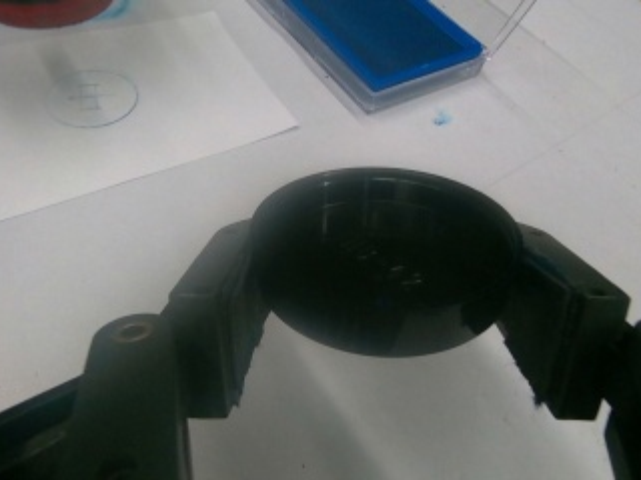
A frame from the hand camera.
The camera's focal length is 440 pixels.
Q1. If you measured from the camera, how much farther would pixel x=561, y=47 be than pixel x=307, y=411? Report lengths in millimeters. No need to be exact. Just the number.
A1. 147

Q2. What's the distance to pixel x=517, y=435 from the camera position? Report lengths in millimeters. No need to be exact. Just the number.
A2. 146

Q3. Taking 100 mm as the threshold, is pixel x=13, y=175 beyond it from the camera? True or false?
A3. true

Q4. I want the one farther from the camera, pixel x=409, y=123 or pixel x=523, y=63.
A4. pixel x=523, y=63

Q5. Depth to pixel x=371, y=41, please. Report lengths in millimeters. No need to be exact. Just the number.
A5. 237

